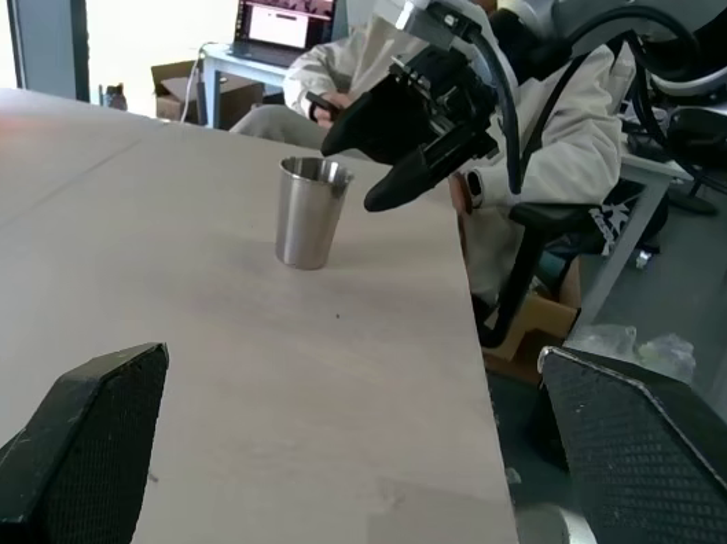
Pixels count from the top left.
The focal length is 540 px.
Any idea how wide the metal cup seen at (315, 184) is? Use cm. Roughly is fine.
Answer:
4
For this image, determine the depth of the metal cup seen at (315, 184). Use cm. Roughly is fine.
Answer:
38
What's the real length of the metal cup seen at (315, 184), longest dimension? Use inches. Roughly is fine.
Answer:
3
